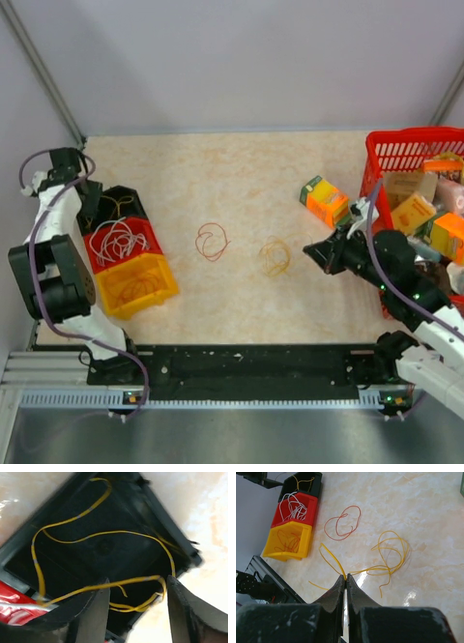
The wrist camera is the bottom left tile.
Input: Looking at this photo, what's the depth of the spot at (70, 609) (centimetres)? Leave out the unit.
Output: 9
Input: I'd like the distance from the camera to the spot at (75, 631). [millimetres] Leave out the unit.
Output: 83
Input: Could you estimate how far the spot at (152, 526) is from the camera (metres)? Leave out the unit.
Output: 0.21
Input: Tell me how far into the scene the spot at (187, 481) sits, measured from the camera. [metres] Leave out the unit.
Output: 0.25
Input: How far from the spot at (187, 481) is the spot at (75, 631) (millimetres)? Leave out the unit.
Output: 234
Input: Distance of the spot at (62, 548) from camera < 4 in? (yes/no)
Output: No.
